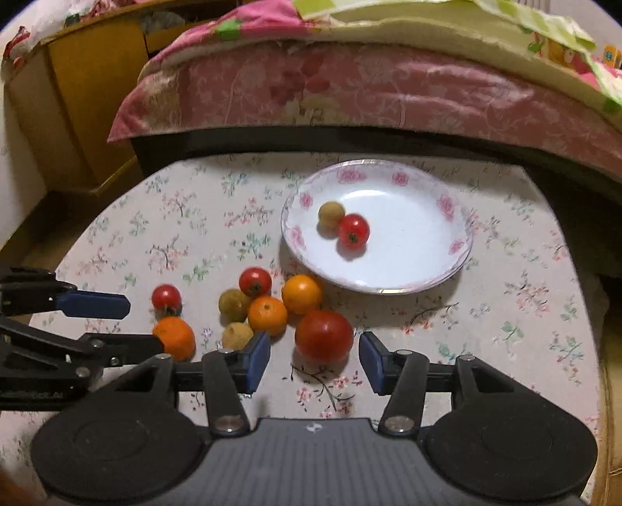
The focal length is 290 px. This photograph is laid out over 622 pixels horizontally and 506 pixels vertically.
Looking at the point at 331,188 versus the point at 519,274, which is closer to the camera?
the point at 519,274

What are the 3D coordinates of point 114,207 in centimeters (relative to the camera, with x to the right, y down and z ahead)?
(-30.1, -9.5, 35.6)

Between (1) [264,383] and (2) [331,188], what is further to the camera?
(2) [331,188]

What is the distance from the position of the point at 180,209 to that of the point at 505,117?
43.0 centimetres

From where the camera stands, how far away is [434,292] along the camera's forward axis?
24.2cm

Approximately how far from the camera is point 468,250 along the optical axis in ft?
0.734

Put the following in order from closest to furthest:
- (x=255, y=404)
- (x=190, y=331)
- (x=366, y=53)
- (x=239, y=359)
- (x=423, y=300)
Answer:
1. (x=239, y=359)
2. (x=255, y=404)
3. (x=190, y=331)
4. (x=423, y=300)
5. (x=366, y=53)

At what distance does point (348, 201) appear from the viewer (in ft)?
1.027

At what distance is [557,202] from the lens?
307 mm

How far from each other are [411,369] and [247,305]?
172 mm

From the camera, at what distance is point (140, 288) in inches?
10.44

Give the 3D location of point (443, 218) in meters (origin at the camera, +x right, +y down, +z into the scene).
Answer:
(0.134, -0.053, 0.275)

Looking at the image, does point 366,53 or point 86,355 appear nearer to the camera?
point 86,355

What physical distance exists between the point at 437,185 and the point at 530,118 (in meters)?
0.172

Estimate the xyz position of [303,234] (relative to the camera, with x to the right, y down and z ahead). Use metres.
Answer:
(-0.010, -0.034, 0.274)

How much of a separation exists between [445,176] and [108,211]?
0.483 m

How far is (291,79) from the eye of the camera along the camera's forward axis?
314mm

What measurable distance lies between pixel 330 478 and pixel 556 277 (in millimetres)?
323

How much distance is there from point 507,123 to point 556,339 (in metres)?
0.257

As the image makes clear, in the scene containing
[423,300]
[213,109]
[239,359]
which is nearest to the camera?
[239,359]

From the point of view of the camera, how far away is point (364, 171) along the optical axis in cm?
31.8

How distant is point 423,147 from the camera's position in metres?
0.327

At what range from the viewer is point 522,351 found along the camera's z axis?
7.62 inches
